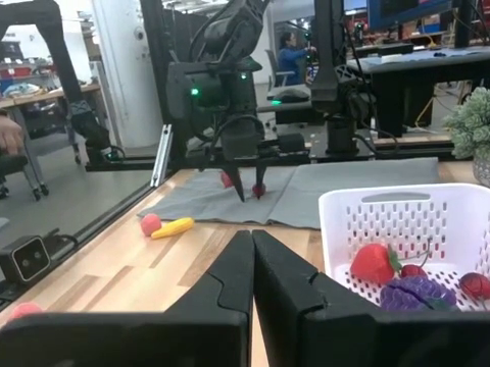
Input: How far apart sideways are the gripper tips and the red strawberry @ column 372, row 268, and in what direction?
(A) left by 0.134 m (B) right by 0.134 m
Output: (B) right by 0.134 m
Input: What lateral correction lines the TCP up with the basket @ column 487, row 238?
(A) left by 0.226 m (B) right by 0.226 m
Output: (B) right by 0.226 m
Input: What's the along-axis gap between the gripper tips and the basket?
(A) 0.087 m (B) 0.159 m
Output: (B) 0.159 m
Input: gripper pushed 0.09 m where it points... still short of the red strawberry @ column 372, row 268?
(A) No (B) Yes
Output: (B) Yes
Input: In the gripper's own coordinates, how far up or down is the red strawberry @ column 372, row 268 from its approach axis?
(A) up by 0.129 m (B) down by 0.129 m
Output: (B) down by 0.129 m
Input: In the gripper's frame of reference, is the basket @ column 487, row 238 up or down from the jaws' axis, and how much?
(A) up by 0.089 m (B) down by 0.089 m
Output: (B) down by 0.089 m
